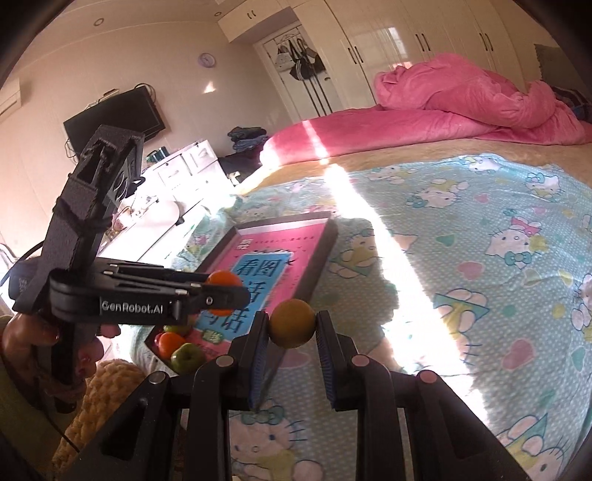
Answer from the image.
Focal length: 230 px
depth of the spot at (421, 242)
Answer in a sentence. The estimated depth of the spot at (421, 242) from the camera is 27.2 centimeters.
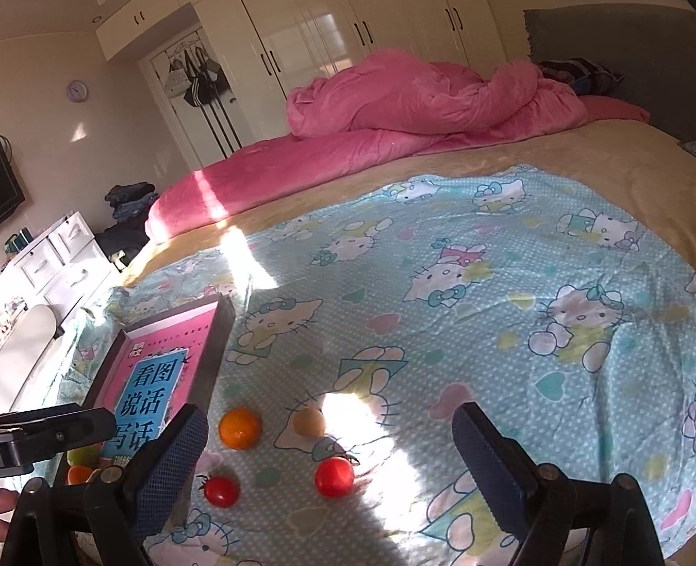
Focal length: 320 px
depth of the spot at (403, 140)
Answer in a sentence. The estimated depth of the spot at (403, 140) from the camera is 73.8 centimeters.
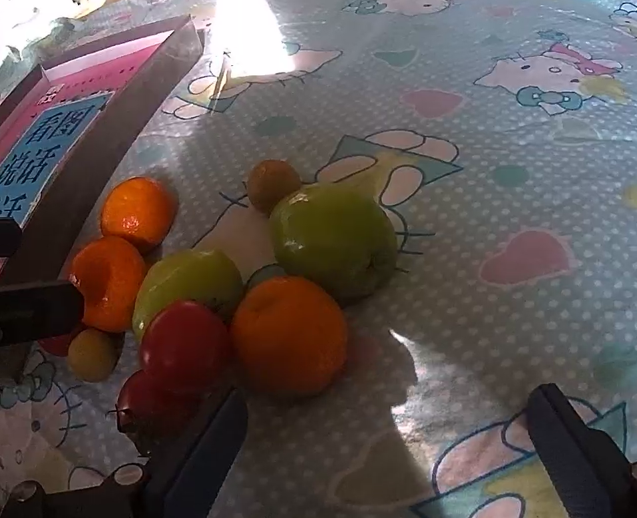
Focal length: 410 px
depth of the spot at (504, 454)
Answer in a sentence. The estimated depth of the spot at (504, 454) from the camera is 10.3 centimeters.
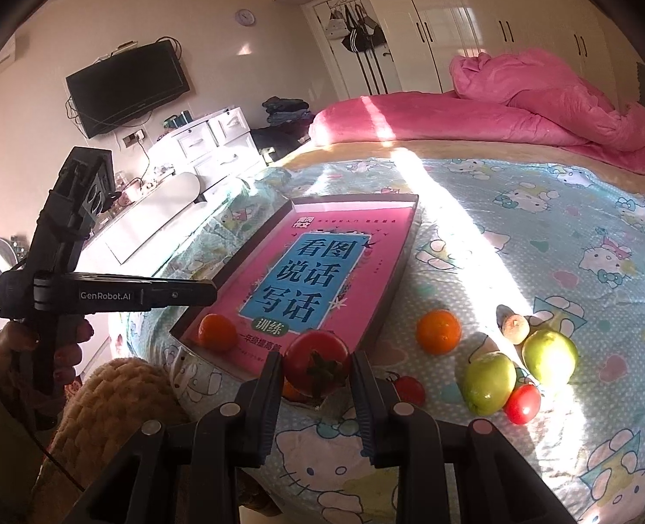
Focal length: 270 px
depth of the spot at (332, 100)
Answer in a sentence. The estimated depth of the spot at (332, 100) from the camera is 298.6 centimeters.
